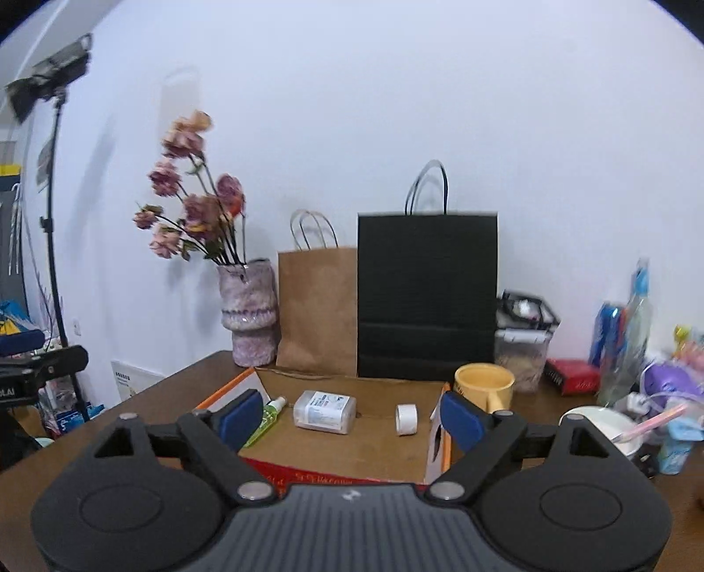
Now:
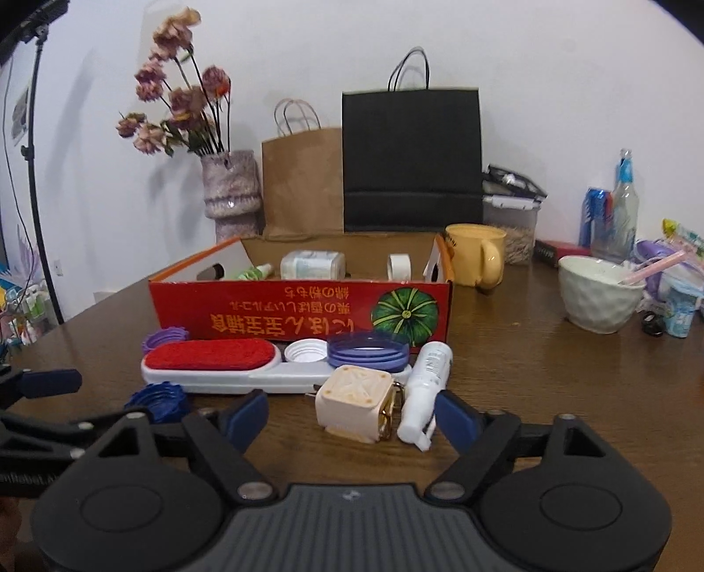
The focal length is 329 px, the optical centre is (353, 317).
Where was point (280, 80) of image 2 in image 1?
[297, 185]
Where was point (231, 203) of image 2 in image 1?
[247, 319]
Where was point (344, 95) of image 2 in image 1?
[360, 216]
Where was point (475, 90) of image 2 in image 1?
[494, 216]
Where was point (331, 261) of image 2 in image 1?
[341, 410]
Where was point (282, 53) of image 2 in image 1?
[299, 154]
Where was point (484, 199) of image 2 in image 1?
[496, 334]
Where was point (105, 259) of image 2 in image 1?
[123, 333]
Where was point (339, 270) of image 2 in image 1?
[350, 417]
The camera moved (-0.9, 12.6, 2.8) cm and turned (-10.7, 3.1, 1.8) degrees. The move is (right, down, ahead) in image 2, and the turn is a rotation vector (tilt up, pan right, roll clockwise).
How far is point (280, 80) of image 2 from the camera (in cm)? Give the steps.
Match in image 1: (297, 185)
Lens distortion: too large to triangulate
Depth ≈ 60.3 cm
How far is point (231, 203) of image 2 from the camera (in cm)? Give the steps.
Match in image 1: (247, 319)
Lens distortion: too large to triangulate
Depth ≈ 64.7 cm
